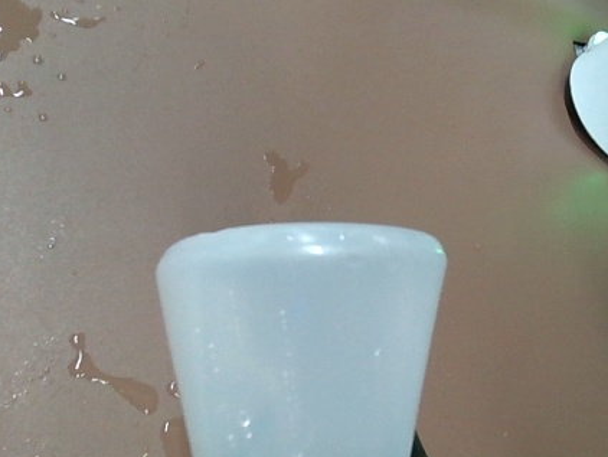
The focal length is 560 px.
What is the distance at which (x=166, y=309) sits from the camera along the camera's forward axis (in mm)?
134

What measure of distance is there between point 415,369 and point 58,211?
28.0 centimetres

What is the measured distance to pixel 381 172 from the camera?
440mm

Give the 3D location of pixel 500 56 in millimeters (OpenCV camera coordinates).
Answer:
(197, -172, 542)

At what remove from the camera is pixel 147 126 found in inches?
15.09

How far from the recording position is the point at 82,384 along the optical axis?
1.041 feet

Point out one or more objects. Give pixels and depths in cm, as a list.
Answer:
- sauce bottle [300, 389]: 11.4 cm

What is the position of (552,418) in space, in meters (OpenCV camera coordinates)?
(0.195, 0.150, 0.418)

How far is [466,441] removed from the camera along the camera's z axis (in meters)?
0.385

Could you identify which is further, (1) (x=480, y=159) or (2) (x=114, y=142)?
(1) (x=480, y=159)

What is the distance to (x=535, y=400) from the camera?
0.418 metres

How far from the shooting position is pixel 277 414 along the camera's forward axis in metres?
0.114

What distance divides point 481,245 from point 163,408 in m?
0.275

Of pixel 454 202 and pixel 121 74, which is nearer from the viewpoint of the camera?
pixel 121 74

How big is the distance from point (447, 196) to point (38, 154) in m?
0.298

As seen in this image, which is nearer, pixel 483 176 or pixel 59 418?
pixel 59 418

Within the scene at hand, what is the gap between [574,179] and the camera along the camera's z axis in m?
0.522

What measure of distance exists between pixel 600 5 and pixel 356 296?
0.696 m
